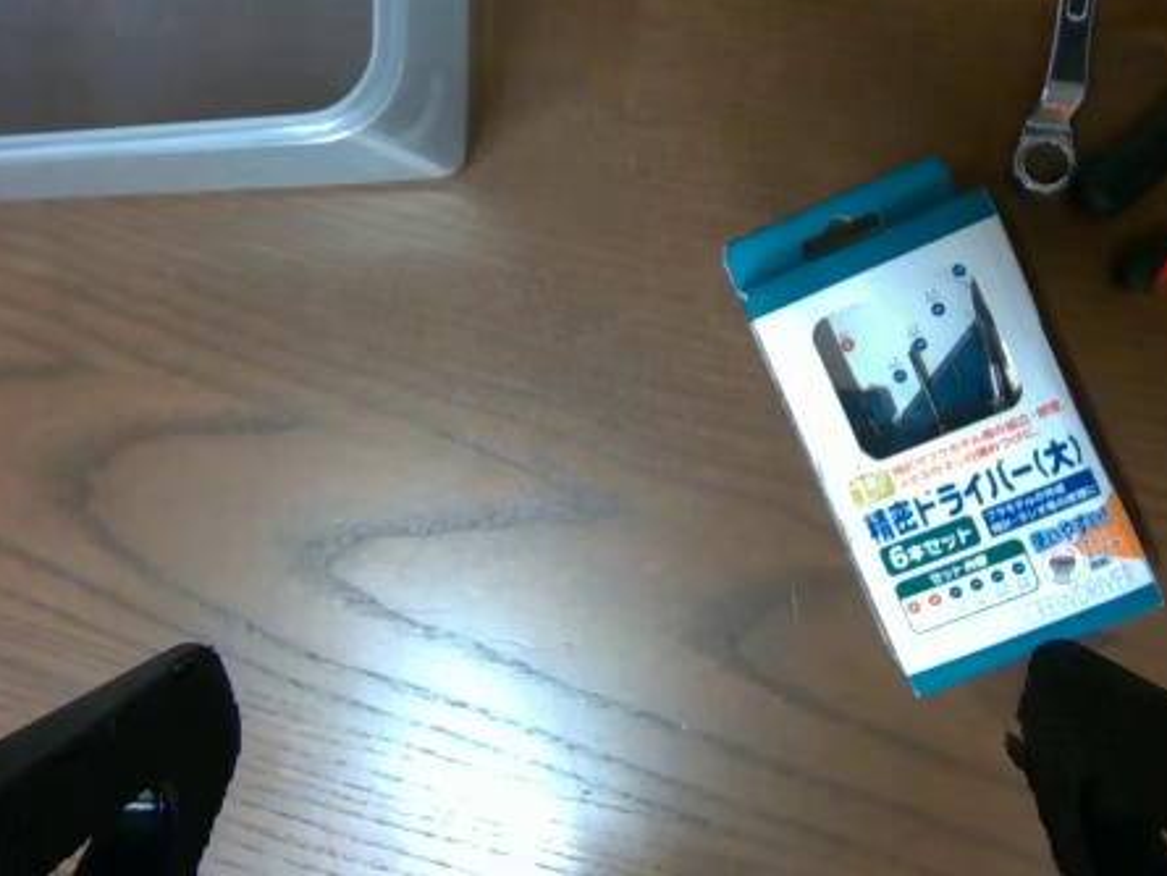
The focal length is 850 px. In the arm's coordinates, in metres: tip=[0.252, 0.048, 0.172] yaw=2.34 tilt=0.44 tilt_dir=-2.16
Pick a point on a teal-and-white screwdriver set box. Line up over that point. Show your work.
Teal-and-white screwdriver set box: at (976, 499)
Spot straight below the gripper: (669, 505)
Error right in the image ~ 0.090 m
Error up in the image ~ 0.006 m
Image right, in the arm's axes = (cos(yaw), sin(yaw)) = (cos(2.34), sin(2.34)) = (-0.696, 0.718)
Image up, in the arm's axes = (-sin(yaw), cos(yaw)) = (-0.718, -0.696)
Move = error right * image right + error up * image up = 0.090 * (-0.696, 0.718) + 0.006 * (-0.718, -0.696) = (-0.067, 0.060) m
Goal = tip + move = (0.252, 0.048) + (-0.067, 0.060) = (0.185, 0.108) m
Length of the move = sqrt((-0.067)**2 + 0.060**2) = 0.090 m
Lined up already (within 0.02 m)? 0.090 >= 0.02, so no
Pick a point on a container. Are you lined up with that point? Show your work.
Container: at (22, 64)
Spot straight below the gripper: (669, 505)
Error right in the image ~ -0.231 m
Error up in the image ~ 0.153 m
Image right, in the arm's axes = (cos(yaw), sin(yaw)) = (cos(2.34), sin(2.34)) = (-0.696, 0.718)
Image up, in the arm's axes = (-sin(yaw), cos(yaw)) = (-0.718, -0.696)
Move = error right * image right + error up * image up = -0.231 * (-0.696, 0.718) + 0.153 * (-0.718, -0.696) = (0.051, -0.272) m
Goal = tip + move = (0.252, 0.048) + (0.051, -0.272) = (0.303, -0.224) m
Length of the move = sqrt(0.051**2 + (-0.272)**2) = 0.277 m
Lined up (within 0.02 m)? 0.277 >= 0.02, so no
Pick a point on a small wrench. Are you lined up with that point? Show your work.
Small wrench: at (1047, 163)
Spot straight below the gripper: (669, 505)
Error right in the image ~ 0.116 m
Error up in the image ~ 0.108 m
Image right, in the arm's axes = (cos(yaw), sin(yaw)) = (cos(2.34), sin(2.34)) = (-0.696, 0.718)
Image up, in the arm's axes = (-sin(yaw), cos(yaw)) = (-0.718, -0.696)
Move = error right * image right + error up * image up = 0.116 * (-0.696, 0.718) + 0.108 * (-0.718, -0.696) = (-0.158, 0.008) m
Goal = tip + move = (0.252, 0.048) + (-0.158, 0.008) = (0.094, 0.056) m
Length of the move = sqrt((-0.158)**2 + 0.008**2) = 0.158 m
Lined up (within 0.02 m)? 0.158 >= 0.02, so no
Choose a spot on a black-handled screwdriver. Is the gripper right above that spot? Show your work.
Black-handled screwdriver: at (1128, 169)
Spot straight below the gripper: (669, 505)
Error right in the image ~ 0.136 m
Error up in the image ~ 0.103 m
Image right, in the arm's axes = (cos(yaw), sin(yaw)) = (cos(2.34), sin(2.34)) = (-0.696, 0.718)
Image up, in the arm's axes = (-sin(yaw), cos(yaw)) = (-0.718, -0.696)
Move = error right * image right + error up * image up = 0.136 * (-0.696, 0.718) + 0.103 * (-0.718, -0.696) = (-0.169, 0.026) m
Goal = tip + move = (0.252, 0.048) + (-0.169, 0.026) = (0.083, 0.074) m
Length of the move = sqrt((-0.169)**2 + 0.026**2) = 0.171 m
Lined up (within 0.02 m)? 0.171 >= 0.02, so no
